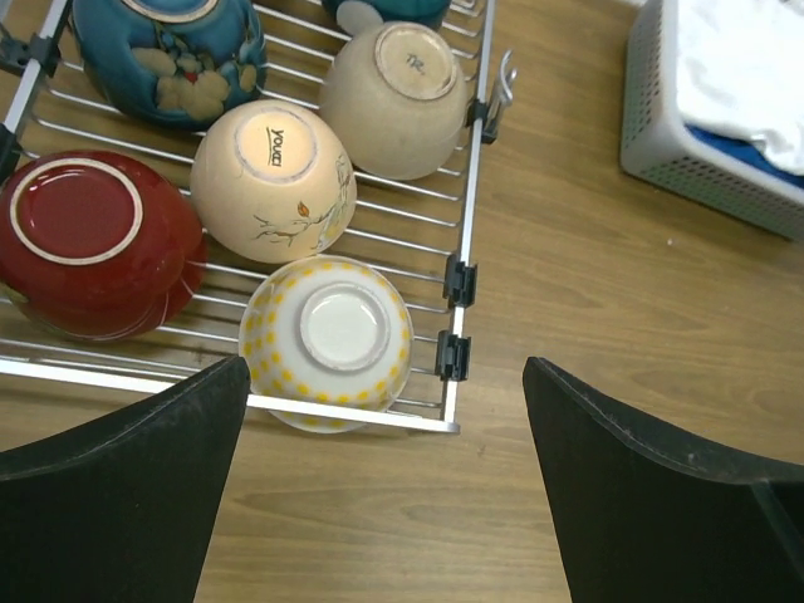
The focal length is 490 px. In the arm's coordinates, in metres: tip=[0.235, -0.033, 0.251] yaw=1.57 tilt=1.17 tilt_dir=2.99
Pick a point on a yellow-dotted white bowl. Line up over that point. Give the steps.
Yellow-dotted white bowl: at (331, 337)
Spot straight below the gripper: (312, 404)
Offset right in the image ≈ 0.008 m
Offset up in the image ≈ 0.038 m
Image right, in the arm's axes = (cos(yaw), sin(yaw)) = (cos(1.57), sin(1.57)) = (0.001, 1.000)
Image up, in the arm's axes = (-sin(yaw), cos(yaw)) = (-1.000, 0.001)
Move = offset right × image right + offset up × image up = 0.008 × (0.001, 1.000) + 0.038 × (-1.000, 0.001) = (-0.038, 0.008) m
Target = tip + move = (0.235, -0.033) + (-0.038, 0.008) = (0.197, -0.025) m
Distance to move = √((-0.038)² + 0.008²) = 0.039 m
Lined up already (within 0.02 m)? 0.039 ≥ 0.02, so no
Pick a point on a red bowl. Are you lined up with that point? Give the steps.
Red bowl: at (89, 238)
Spot straight below the gripper: (312, 404)
Offset right in the image ≈ -0.120 m
Offset up in the image ≈ 0.080 m
Image right, in the arm's axes = (cos(yaw), sin(yaw)) = (cos(1.57), sin(1.57)) = (0.001, 1.000)
Image up, in the arm's axes = (-sin(yaw), cos(yaw)) = (-1.000, 0.001)
Move = offset right × image right + offset up × image up = -0.120 × (0.001, 1.000) + 0.080 × (-1.000, 0.001) = (-0.080, -0.120) m
Target = tip + move = (0.235, -0.033) + (-0.080, -0.120) = (0.155, -0.153) m
Distance to move = √((-0.080)² + (-0.120)²) = 0.144 m
Lined up (within 0.02 m)? 0.144 ≥ 0.02, so no
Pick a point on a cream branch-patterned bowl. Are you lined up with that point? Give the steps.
Cream branch-patterned bowl: at (273, 175)
Spot straight below the gripper: (312, 404)
Offset right in the image ≈ -0.032 m
Offset up in the image ≈ 0.130 m
Image right, in the arm's axes = (cos(yaw), sin(yaw)) = (cos(1.57), sin(1.57)) = (0.001, 1.000)
Image up, in the arm's axes = (-sin(yaw), cos(yaw)) = (-1.000, 0.001)
Move = offset right × image right + offset up × image up = -0.032 × (0.001, 1.000) + 0.130 × (-1.000, 0.001) = (-0.130, -0.032) m
Target = tip + move = (0.235, -0.033) + (-0.130, -0.032) = (0.105, -0.065) m
Distance to move = √((-0.130)² + (-0.032)²) = 0.134 m
Lined up (within 0.02 m)? 0.134 ≥ 0.02, so no
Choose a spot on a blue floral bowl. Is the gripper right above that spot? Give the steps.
Blue floral bowl: at (170, 49)
Spot straight below the gripper: (312, 404)
Offset right in the image ≈ -0.098 m
Offset up in the image ≈ 0.206 m
Image right, in the arm's axes = (cos(yaw), sin(yaw)) = (cos(1.57), sin(1.57)) = (0.001, 1.000)
Image up, in the arm's axes = (-sin(yaw), cos(yaw)) = (-1.000, 0.001)
Move = offset right × image right + offset up × image up = -0.098 × (0.001, 1.000) + 0.206 × (-1.000, 0.001) = (-0.206, -0.098) m
Target = tip + move = (0.235, -0.033) + (-0.206, -0.098) = (0.029, -0.131) m
Distance to move = √((-0.206)² + (-0.098)²) = 0.228 m
Lined up (within 0.02 m)? 0.228 ≥ 0.02, so no
